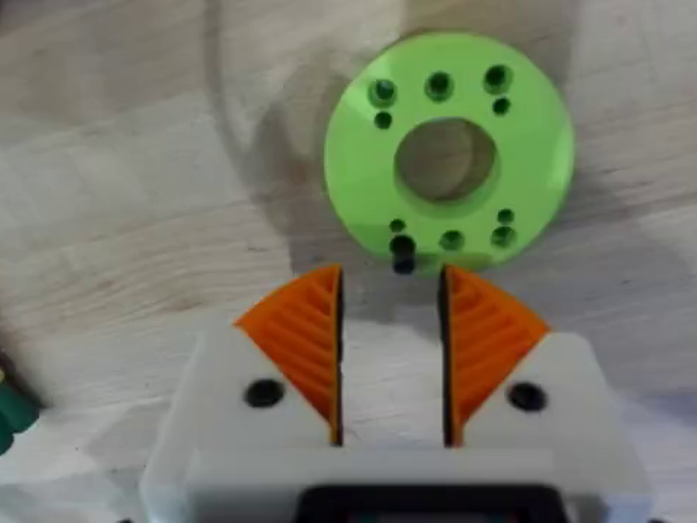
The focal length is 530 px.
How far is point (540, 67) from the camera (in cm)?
19.0
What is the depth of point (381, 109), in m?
0.181
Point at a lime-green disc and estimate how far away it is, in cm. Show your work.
Location: (449, 74)
Opposite edges: (325, 151), (572, 151)
Span in the image = 572 - 325 = 247 px
True span ~ 8.6 cm
Distance from the camera = focal length * true span / span in the image = 530 * 8.6 / 247 = 18.5 cm
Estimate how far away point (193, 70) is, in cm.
20.1
